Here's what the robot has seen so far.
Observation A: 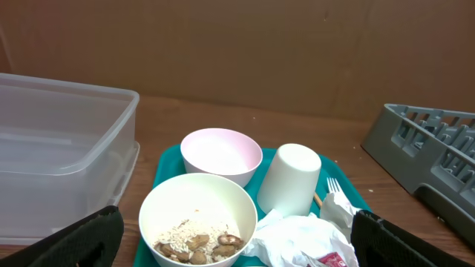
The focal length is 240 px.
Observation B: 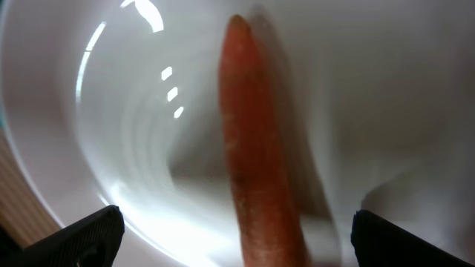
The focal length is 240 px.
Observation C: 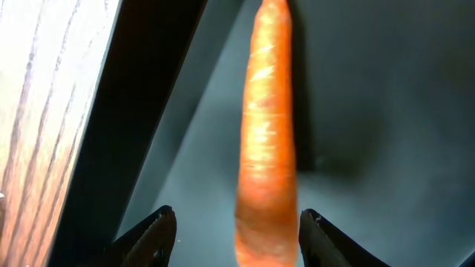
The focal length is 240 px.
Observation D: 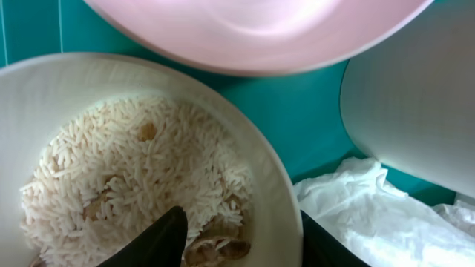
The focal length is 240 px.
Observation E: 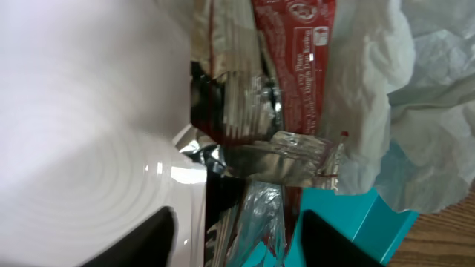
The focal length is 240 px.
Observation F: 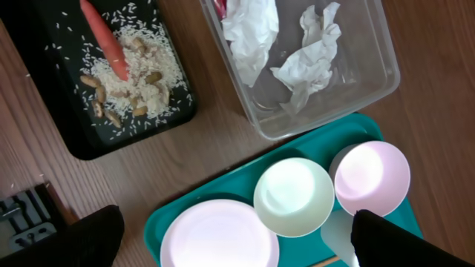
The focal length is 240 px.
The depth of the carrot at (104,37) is 319 mm.
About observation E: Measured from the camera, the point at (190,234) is 139 mm away.
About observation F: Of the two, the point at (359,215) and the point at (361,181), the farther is the point at (361,181).
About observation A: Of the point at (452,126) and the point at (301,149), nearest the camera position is the point at (301,149).
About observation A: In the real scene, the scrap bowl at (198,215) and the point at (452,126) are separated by 632 mm, point to point.
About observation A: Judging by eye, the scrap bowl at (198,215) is 282 mm from the camera.
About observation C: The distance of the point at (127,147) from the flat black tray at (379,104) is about 120 mm.
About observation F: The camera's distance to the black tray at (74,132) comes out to 344 mm.
